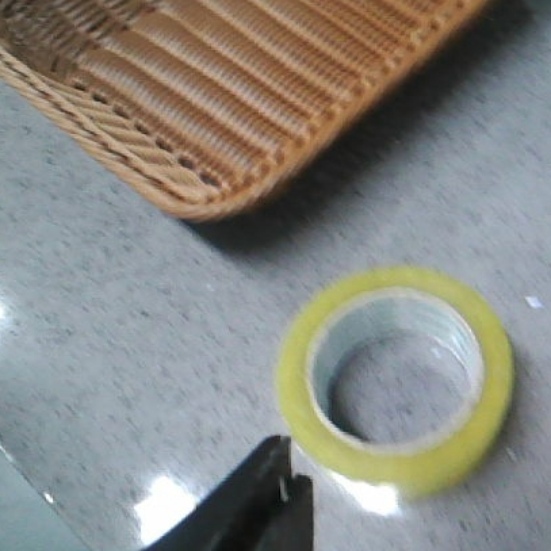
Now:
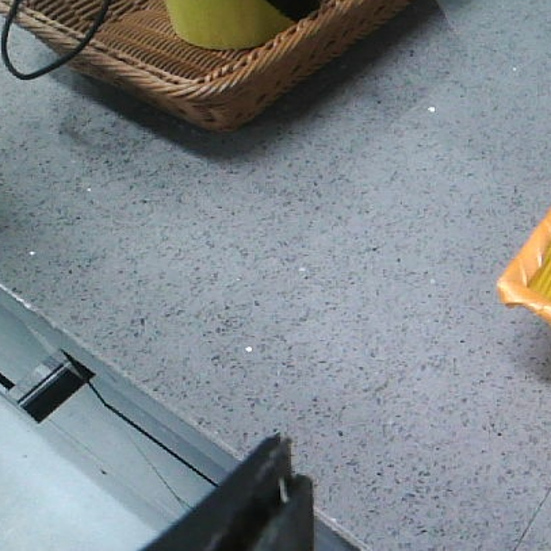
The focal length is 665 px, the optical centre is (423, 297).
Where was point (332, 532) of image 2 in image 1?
out of view
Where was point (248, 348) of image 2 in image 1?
hidden
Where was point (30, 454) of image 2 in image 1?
hidden
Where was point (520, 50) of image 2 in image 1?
out of view
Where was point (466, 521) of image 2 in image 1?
out of view
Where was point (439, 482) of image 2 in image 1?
out of view
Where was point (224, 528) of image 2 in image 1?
on the gripper
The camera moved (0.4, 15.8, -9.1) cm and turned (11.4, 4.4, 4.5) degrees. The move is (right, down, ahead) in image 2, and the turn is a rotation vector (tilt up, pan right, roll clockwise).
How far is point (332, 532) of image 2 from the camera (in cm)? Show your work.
In image 1: out of view, so can't triangulate
Depth ≈ 31.1 cm
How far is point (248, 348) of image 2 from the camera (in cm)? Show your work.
In image 1: hidden, so can't triangulate
Depth ≈ 37.2 cm
